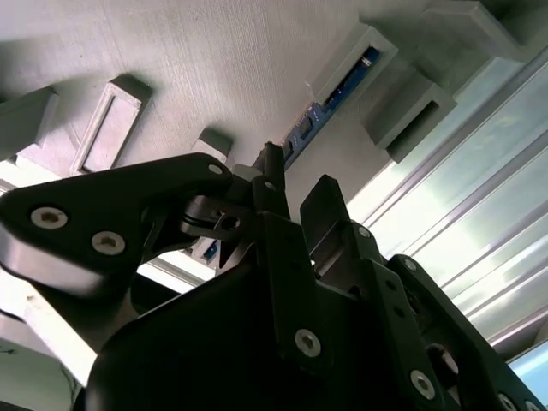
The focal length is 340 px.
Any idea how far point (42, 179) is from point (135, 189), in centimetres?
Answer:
Around 15.1 centimetres.
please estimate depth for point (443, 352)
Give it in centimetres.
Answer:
Point (443, 352) sits about 9.7 centimetres away.
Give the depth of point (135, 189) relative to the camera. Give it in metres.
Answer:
The camera is 0.089 metres from point (135, 189).
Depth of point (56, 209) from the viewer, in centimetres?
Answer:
Roughly 7.2 centimetres from the viewpoint.
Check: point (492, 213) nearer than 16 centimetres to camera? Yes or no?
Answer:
No
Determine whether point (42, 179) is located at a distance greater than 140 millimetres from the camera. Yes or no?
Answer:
Yes
